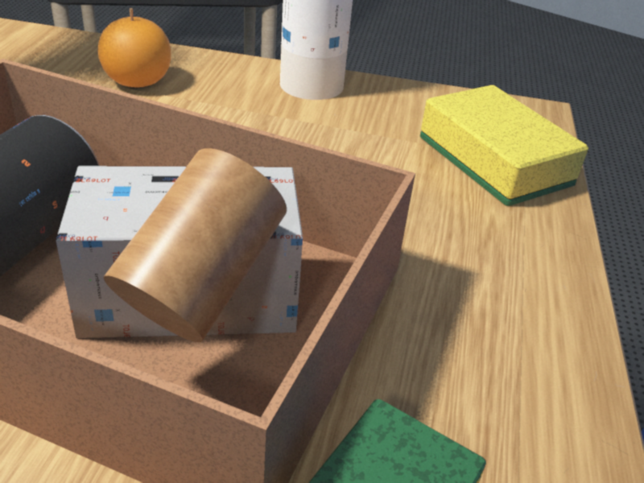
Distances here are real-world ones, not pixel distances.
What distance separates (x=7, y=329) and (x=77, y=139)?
17.7 cm

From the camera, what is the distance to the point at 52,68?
2.116ft

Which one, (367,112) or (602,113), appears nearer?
(367,112)

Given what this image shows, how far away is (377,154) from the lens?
56.8 centimetres

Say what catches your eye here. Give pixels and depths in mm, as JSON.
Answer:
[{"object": "cylinder", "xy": [198, 244], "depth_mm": 305}, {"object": "sponge", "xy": [502, 144], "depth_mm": 522}]

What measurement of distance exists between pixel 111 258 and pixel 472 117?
321 millimetres

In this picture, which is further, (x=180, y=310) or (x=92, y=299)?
(x=92, y=299)

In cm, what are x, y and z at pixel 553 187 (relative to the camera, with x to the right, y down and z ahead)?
(17.8, -4.2, 53.8)

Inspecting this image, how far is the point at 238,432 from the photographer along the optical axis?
0.27 metres

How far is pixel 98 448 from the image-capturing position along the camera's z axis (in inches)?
12.58

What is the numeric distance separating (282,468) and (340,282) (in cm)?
15.4

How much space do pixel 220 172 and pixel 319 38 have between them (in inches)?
12.53

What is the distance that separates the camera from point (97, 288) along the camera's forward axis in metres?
0.36

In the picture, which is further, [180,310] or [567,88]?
[567,88]

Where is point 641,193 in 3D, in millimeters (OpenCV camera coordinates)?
(782, -117, 1707)

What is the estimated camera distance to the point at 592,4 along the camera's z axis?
258.8 centimetres

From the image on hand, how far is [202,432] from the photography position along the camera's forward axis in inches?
10.94

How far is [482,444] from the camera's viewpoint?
0.35m
